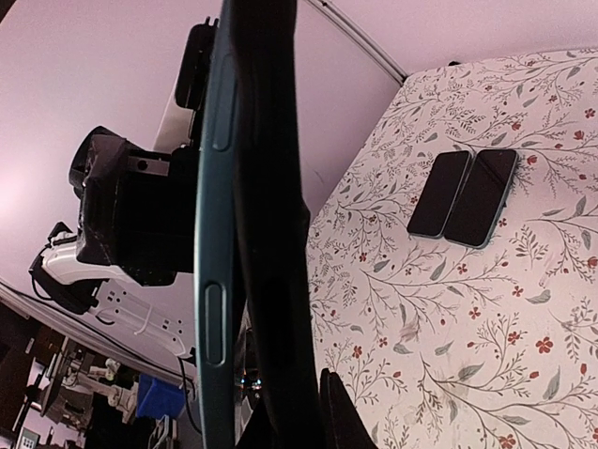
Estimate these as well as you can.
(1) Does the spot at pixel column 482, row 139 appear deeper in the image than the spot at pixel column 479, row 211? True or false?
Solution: true
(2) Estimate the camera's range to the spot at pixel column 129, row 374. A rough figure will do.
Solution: That's 119 cm.
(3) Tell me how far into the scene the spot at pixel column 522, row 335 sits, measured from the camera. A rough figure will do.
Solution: Somewhere near 25 cm.
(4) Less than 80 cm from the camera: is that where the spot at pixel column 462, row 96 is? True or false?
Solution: true
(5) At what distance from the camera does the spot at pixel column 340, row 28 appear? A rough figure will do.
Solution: Around 70 cm.
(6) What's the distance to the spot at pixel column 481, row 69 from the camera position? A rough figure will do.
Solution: That's 49 cm.
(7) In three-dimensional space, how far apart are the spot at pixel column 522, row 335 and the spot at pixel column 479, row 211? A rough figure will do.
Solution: My estimate is 17 cm.
